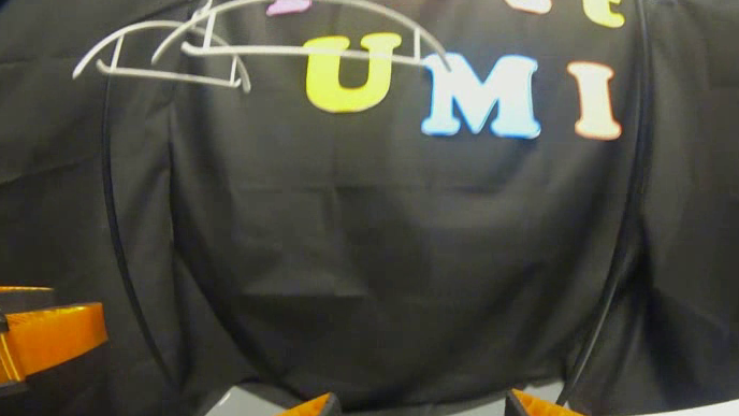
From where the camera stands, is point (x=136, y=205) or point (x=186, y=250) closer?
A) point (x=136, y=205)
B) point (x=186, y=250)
A) point (x=136, y=205)
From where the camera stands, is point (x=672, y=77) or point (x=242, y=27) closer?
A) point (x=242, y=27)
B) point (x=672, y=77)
B) point (x=672, y=77)
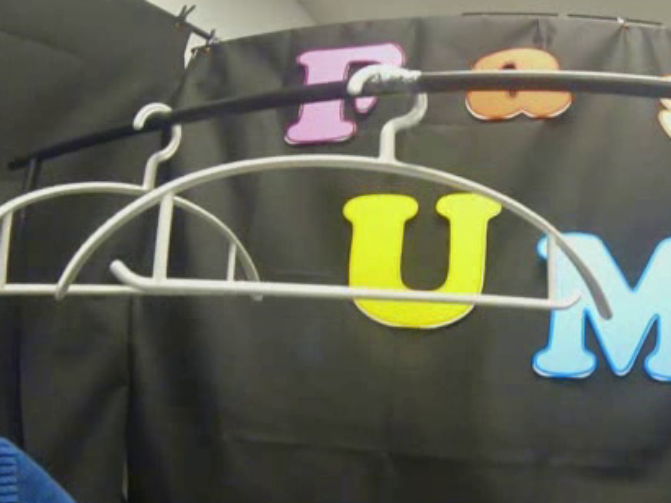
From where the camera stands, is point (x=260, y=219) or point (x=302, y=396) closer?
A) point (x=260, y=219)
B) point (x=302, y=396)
B) point (x=302, y=396)
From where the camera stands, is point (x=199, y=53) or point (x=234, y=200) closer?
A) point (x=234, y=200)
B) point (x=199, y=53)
A) point (x=234, y=200)
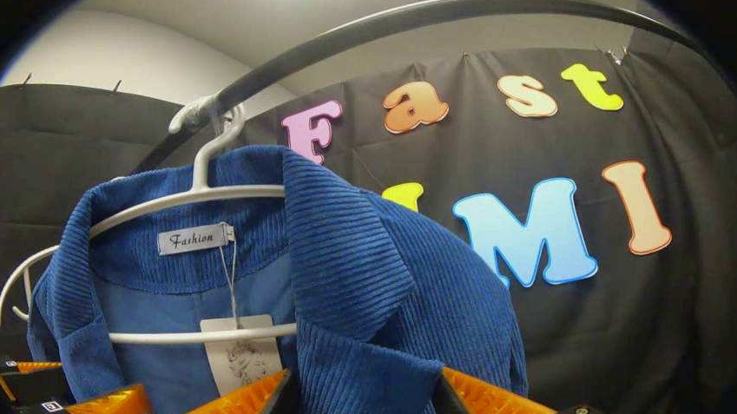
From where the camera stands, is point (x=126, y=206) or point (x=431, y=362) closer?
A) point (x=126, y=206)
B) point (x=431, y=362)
B) point (x=431, y=362)
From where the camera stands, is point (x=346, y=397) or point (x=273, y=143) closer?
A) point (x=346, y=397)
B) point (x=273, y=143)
A) point (x=346, y=397)
